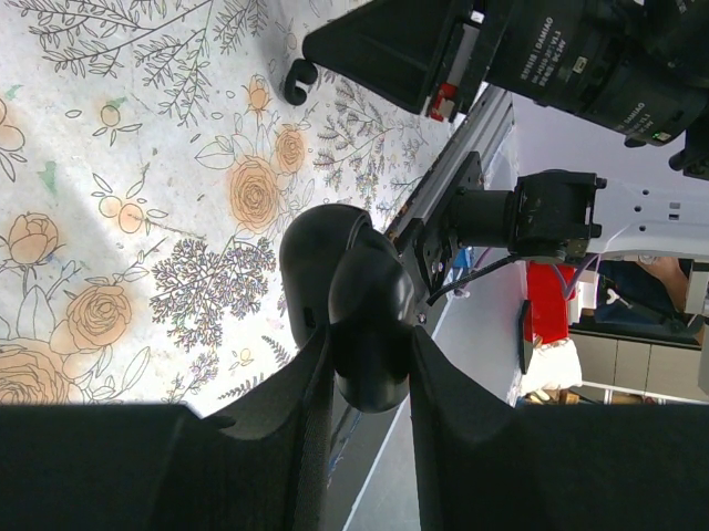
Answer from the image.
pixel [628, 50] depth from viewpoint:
8.6 inches
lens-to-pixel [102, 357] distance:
8.0 inches
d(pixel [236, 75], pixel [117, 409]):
9.8 inches
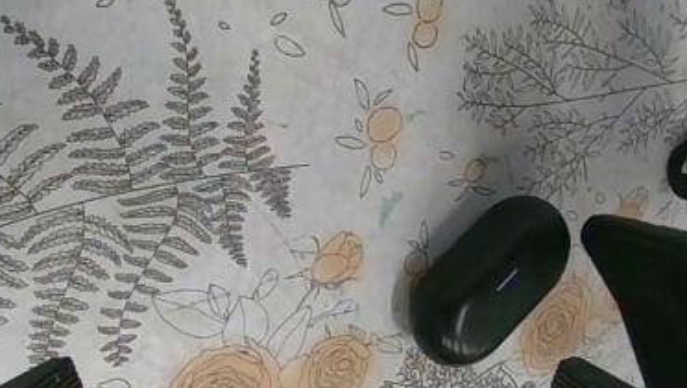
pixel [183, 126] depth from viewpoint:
8.3 inches
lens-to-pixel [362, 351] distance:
10.5 inches
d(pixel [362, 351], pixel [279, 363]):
1.3 inches
